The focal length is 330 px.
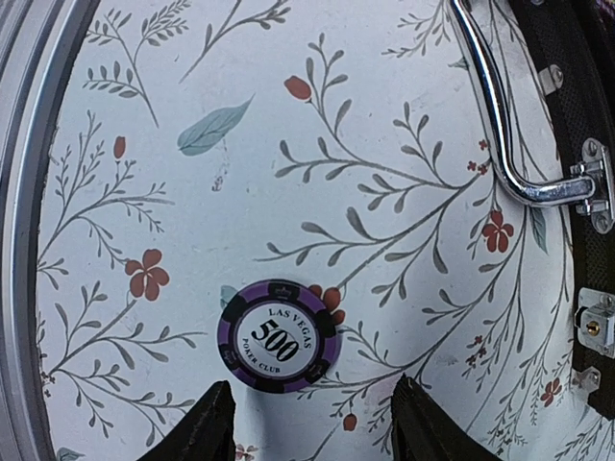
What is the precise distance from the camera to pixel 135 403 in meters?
0.11

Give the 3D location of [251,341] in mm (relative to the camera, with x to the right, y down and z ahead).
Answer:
(-19, 38, 103)

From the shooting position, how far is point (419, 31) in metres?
0.11

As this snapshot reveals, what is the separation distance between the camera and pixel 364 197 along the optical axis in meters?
0.11

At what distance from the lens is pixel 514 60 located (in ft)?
0.36

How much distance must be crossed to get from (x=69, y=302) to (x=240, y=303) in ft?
0.25

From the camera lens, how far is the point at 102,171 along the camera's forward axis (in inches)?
4.21

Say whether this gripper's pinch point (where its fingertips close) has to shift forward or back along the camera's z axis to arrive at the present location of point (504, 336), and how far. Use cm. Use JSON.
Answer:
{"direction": "forward", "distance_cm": 1.9}

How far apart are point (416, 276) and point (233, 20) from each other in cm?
11.9

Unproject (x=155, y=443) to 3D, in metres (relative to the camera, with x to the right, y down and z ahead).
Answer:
(-0.066, 0.092, 0.108)

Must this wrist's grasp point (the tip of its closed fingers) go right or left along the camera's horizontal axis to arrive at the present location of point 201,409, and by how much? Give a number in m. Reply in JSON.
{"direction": "left", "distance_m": 0.029}

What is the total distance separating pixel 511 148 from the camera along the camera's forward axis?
0.10 meters

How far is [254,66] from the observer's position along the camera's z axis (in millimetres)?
108

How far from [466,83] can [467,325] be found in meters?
0.09

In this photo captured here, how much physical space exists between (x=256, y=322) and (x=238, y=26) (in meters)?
0.11

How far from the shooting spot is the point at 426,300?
111 millimetres

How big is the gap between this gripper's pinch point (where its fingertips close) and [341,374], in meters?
0.02

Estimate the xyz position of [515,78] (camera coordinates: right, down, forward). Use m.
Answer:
(0.088, -0.064, 0.111)

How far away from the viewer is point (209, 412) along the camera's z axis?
7.2 centimetres

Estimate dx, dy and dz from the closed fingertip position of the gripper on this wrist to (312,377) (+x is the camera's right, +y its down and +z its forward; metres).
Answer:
(0.000, -0.001, 0.010)

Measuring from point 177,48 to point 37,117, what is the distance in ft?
0.24

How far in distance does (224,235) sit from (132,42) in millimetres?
91
